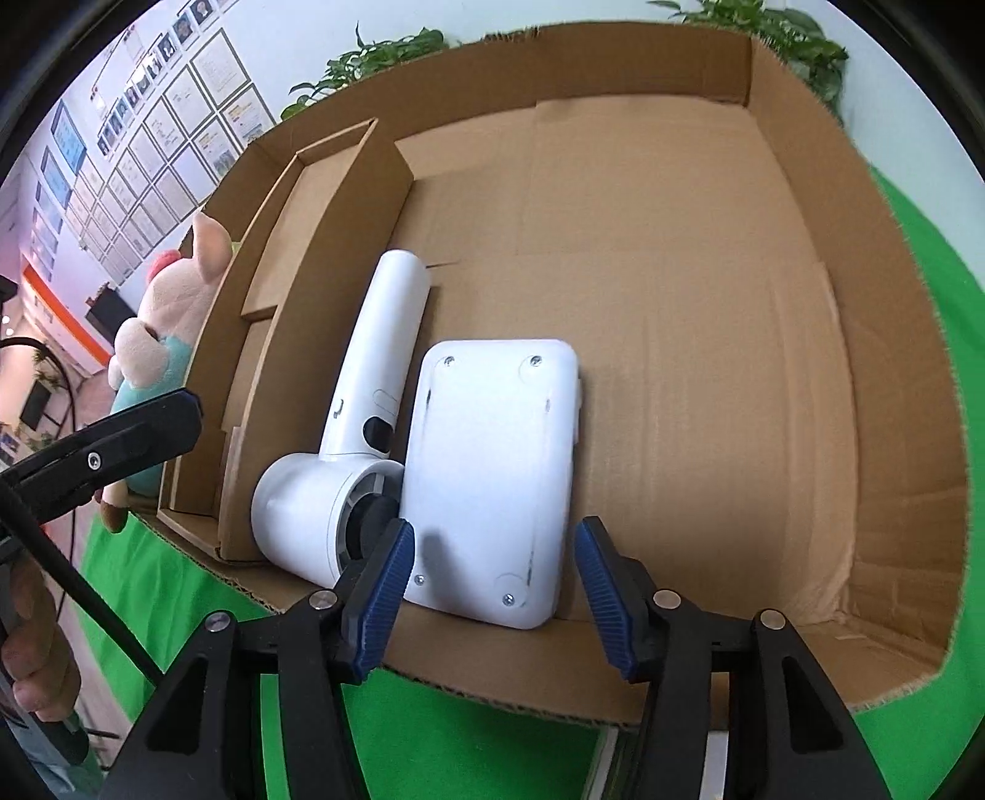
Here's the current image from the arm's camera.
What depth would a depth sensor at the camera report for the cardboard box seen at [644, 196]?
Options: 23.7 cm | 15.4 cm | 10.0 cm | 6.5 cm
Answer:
15.4 cm
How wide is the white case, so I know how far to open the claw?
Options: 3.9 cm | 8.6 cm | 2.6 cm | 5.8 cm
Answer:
5.8 cm
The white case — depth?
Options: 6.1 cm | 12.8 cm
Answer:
12.8 cm
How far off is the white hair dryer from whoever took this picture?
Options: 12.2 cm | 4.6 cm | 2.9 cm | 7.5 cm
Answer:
12.2 cm
